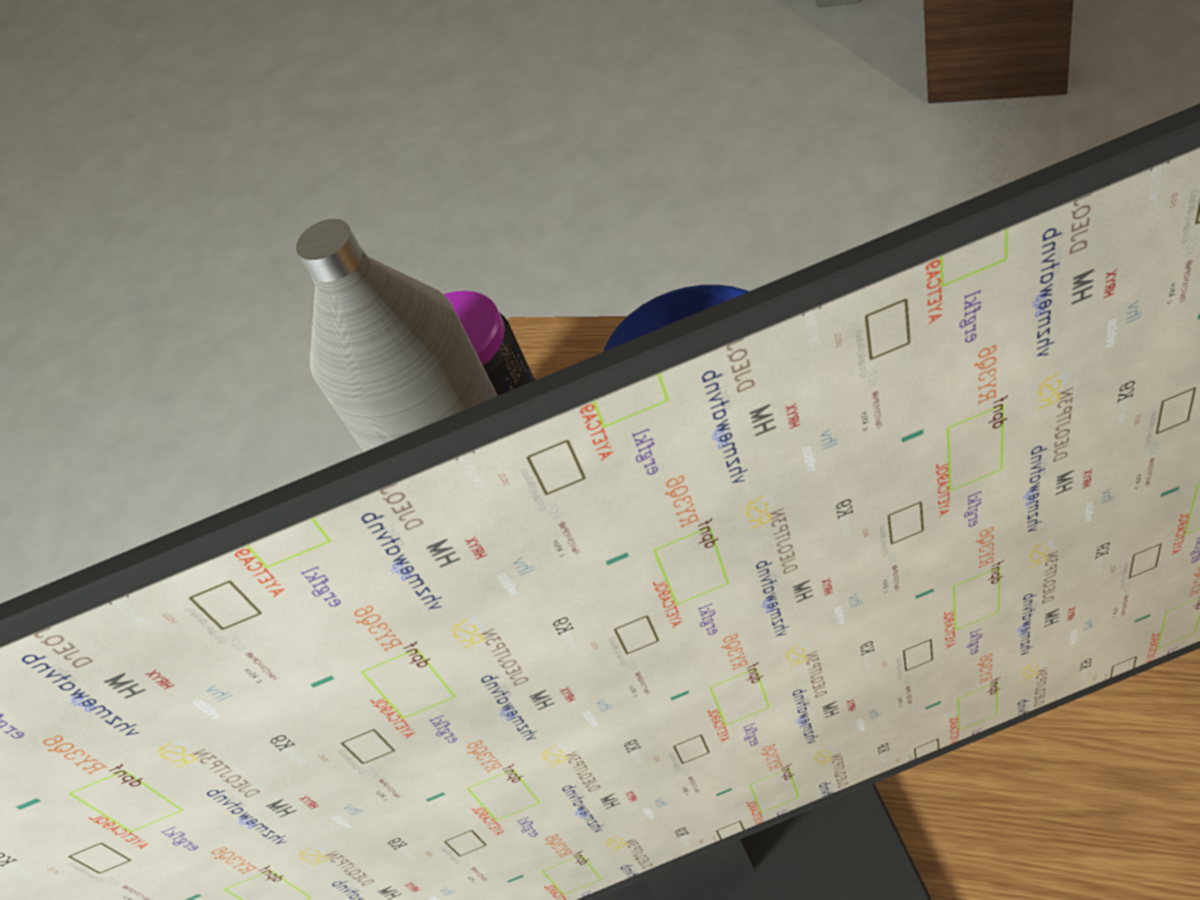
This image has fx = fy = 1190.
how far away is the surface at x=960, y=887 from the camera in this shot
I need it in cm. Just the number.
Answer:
64.7
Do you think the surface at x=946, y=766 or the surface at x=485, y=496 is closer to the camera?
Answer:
surface at x=485, y=496
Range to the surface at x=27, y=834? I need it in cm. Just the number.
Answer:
40.6
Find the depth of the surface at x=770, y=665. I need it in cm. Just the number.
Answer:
47.8
